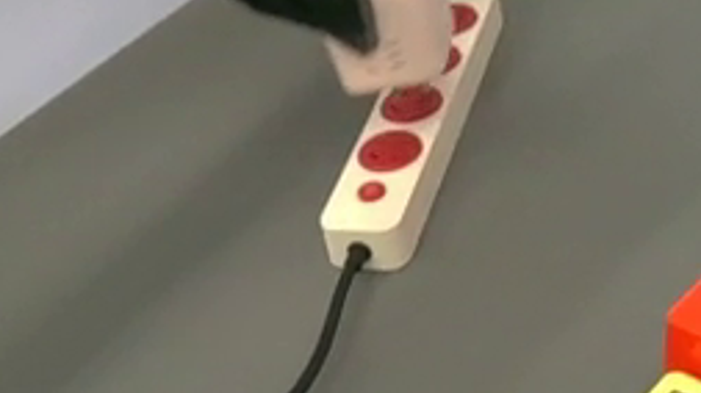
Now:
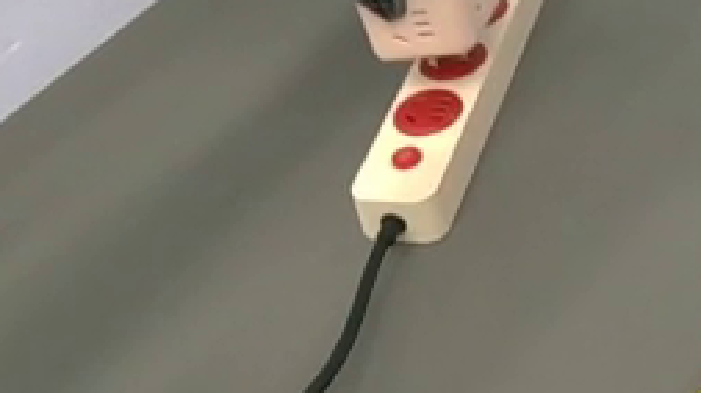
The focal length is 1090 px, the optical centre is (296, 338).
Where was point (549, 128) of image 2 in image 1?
[500, 169]
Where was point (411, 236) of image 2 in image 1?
[376, 264]
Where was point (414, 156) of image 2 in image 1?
[378, 190]
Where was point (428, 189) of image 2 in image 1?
[391, 220]
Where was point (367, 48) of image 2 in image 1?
[336, 86]
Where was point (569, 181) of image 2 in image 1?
[519, 216]
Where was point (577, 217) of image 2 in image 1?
[528, 248]
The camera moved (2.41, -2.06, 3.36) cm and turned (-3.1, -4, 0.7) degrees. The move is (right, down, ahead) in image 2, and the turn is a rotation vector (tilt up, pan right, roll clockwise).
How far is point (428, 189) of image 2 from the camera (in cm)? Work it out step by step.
In image 1: (391, 220)
Lens distortion: small
Without the rotation = (391, 220) rotated by (3.1, 4, -0.7) degrees = (467, 157)
Shift in x = 467 - 428 = 39 px
Pixels from centre = 467 - 296 = 171 px
Depth = (focal length * move right - pixels from centre * move ahead) / shift = (1090 * 2.41 - 171 * 3.36) / 39 = (2626.9 - 574.56) / 39 = 2052.34 / 39 = 52.6 cm
